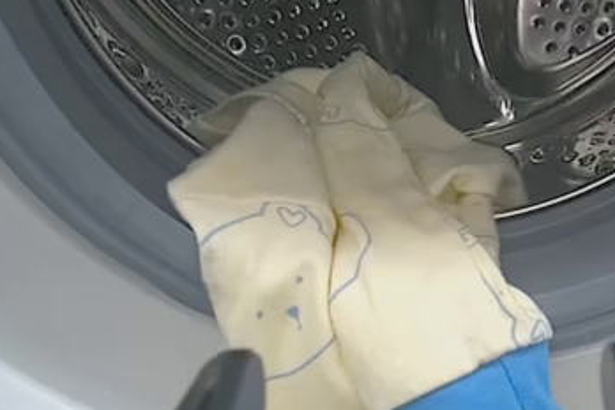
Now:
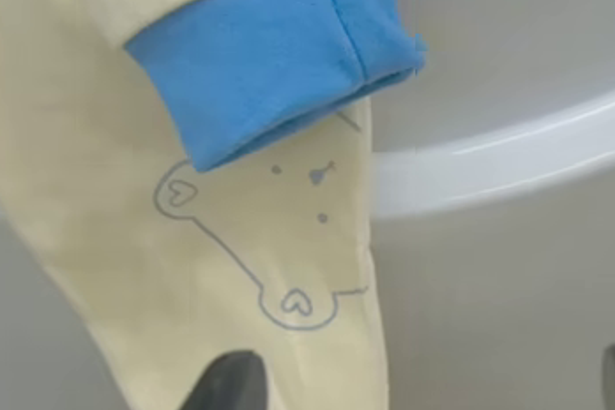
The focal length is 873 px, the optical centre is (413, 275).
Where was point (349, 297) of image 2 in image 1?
out of view
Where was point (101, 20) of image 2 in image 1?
[369, 402]
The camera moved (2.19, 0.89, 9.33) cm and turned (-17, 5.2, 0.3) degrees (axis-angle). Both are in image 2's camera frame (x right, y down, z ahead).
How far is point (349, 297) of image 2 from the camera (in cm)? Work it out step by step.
Match in image 1: out of view, so can't triangulate
Depth by eye ≈ 21.8 cm
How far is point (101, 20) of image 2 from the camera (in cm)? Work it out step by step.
Match in image 1: (369, 402)
Lens distortion: small
Without the rotation = (369, 402) rotated by (17, -5.2, -0.3) degrees = (288, 141)
Parallax in x = 288 - 101 = 187 px
Pixels from centre = 288 - 413 = -125 px
Depth = (focal length × move right - pixels from centre × move ahead) / parallax = (873 × 2.19 - (-125) × 9.33) / 187 = (1911.87 - (-1166.25)) / 187 = 3078.12 / 187 = 16.5 cm
